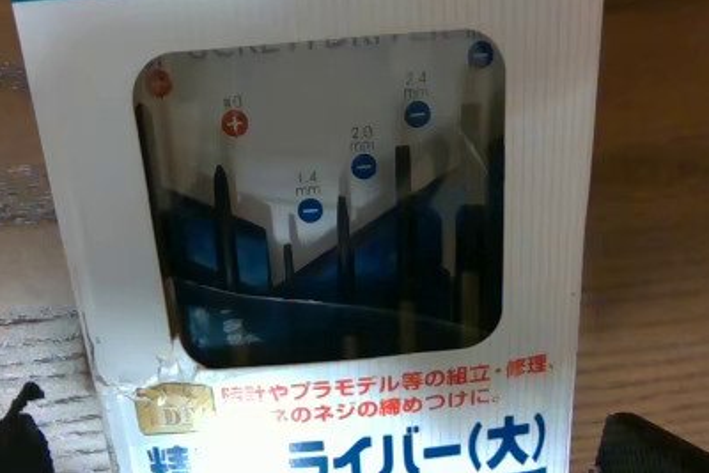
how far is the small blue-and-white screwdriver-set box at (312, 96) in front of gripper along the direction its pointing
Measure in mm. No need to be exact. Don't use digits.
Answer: Sixteen millimetres
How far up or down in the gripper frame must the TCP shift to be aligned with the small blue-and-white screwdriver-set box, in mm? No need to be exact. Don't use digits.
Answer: Up: fifty-seven millimetres
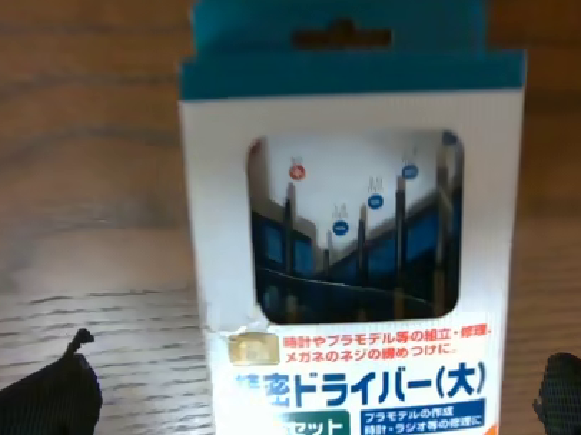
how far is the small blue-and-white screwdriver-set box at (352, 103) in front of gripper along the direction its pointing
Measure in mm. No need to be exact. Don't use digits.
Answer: Thirty millimetres
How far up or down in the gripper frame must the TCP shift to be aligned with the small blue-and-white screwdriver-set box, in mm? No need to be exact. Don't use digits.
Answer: Up: fifty-three millimetres
